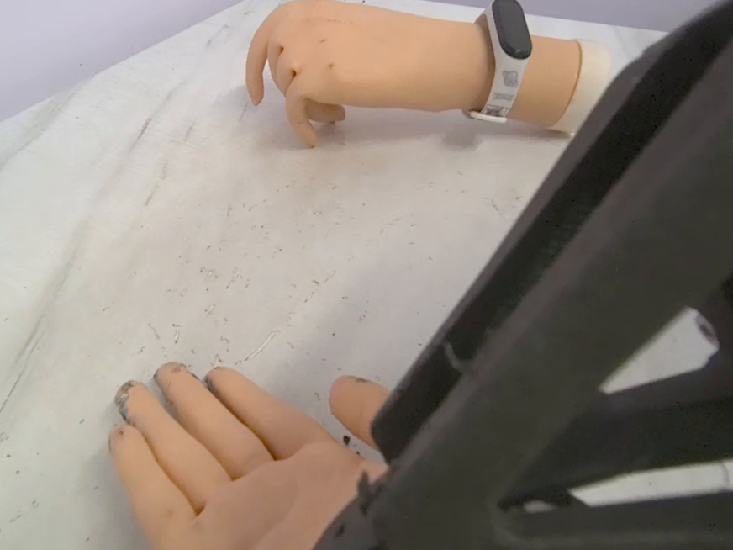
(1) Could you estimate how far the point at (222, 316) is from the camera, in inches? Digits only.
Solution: 10.1
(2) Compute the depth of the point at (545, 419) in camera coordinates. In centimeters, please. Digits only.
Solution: 6.6
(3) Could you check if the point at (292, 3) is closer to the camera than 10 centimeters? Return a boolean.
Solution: false
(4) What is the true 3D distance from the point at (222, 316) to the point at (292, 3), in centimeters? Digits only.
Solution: 19.2
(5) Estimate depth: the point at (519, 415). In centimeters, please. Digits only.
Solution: 6.6
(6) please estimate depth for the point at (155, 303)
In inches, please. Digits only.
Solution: 10.4
